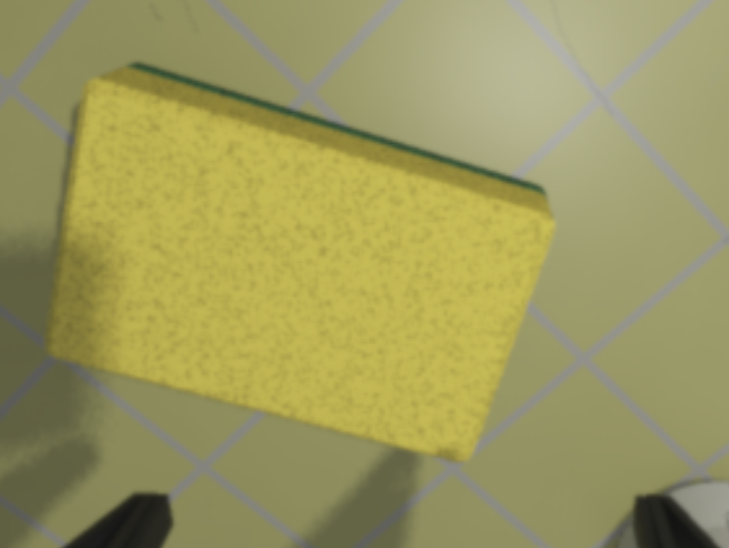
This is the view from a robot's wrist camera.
Query: please estimate depth for the sponge at [290, 262]
Measure in millimetres.
Result: 187 mm.
Query: camera to the spot at pixel [311, 407] distance pls
Measure in millimetres.
Result: 200 mm.
Query: Let me know the depth of the spot at pixel [536, 358]. Measure in millimetres.
Result: 218 mm.
